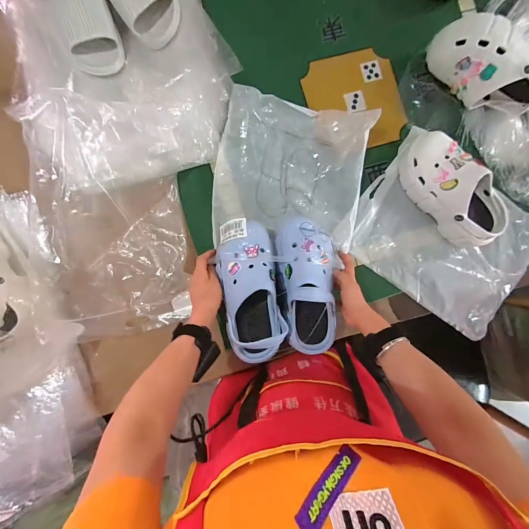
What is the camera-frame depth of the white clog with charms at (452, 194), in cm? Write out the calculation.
Opposite edges: (412, 126), (505, 231)
Physical span across the view ≈ 29.1 cm
Span in the image = √((505 - 412)² + (231 - 126)²) = 140 px
Focal length ≈ 270 px
Depth = focal length · physical span / span in the image = 270 · 29.1 / 140 = 56.1 cm
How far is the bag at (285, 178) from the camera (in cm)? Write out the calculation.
Opposite edges: (246, 85), (216, 247)
Physical span across the view ≈ 32.6 cm
Span in the image = √((246 - 216)² + (247 - 85)²) = 165 px
Depth = focal length · physical span / span in the image = 270 · 32.6 / 165 = 53.3 cm
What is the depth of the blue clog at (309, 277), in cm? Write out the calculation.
Opposite edges: (304, 217), (310, 354)
Physical span across the view ≈ 25.6 cm
Span in the image = √((310 - 304)² + (354 - 217)²) = 137 px
Depth = focal length · physical span / span in the image = 270 · 25.6 / 137 = 50.5 cm
